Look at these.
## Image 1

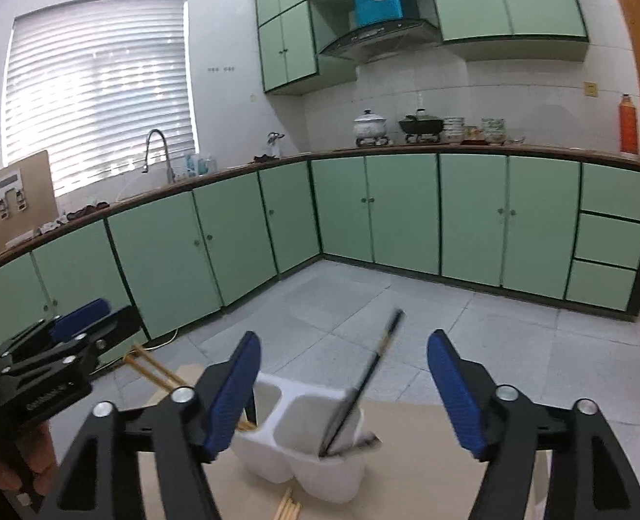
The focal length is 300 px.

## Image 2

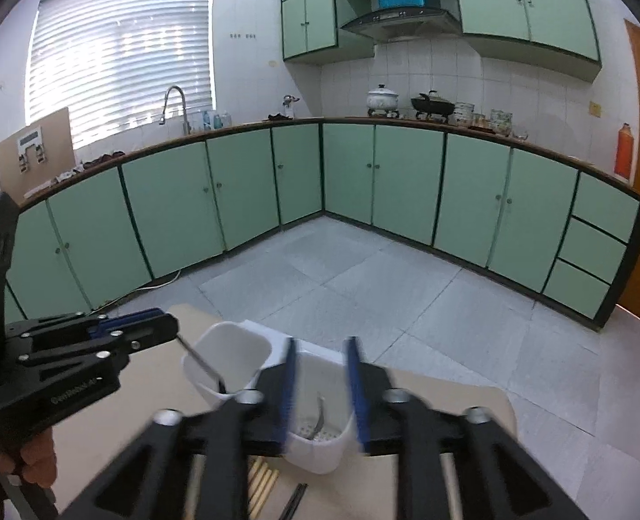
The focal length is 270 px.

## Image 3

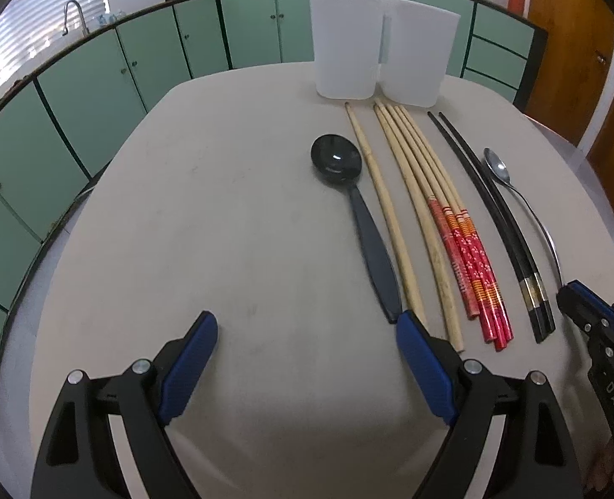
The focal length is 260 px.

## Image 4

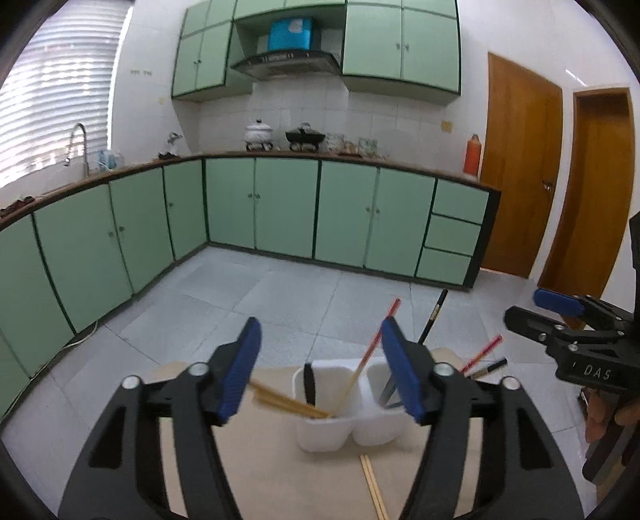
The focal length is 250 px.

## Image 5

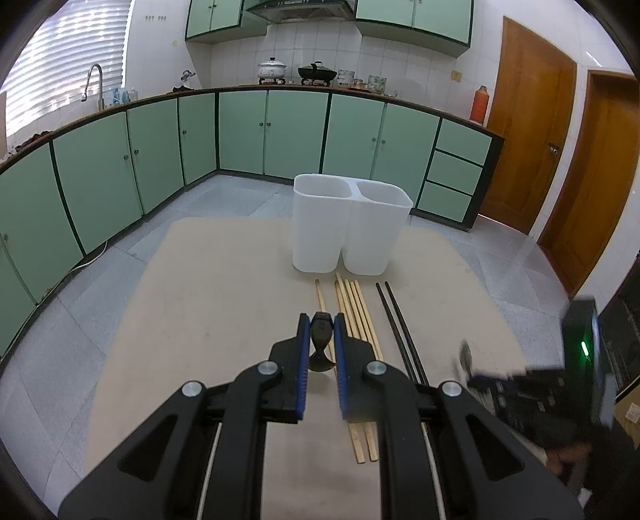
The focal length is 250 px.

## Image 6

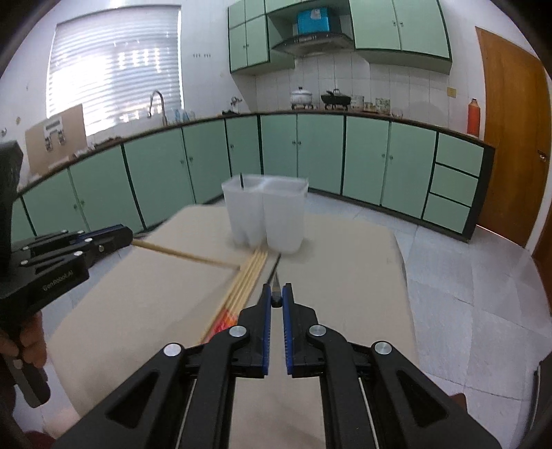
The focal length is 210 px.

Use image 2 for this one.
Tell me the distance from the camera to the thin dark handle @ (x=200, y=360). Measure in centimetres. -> 20.7
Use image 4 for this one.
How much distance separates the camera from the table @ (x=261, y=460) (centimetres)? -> 23.7
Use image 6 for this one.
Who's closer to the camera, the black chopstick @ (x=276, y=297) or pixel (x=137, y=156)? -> black chopstick @ (x=276, y=297)
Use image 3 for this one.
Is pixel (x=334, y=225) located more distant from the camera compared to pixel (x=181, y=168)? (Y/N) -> N
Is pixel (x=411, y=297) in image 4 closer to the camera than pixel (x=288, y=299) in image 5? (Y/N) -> N
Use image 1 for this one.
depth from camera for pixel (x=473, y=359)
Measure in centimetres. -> 104.4
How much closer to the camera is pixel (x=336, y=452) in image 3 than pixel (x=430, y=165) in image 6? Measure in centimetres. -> 106.9
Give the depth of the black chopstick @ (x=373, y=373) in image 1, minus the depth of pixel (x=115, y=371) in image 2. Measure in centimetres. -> 15.2
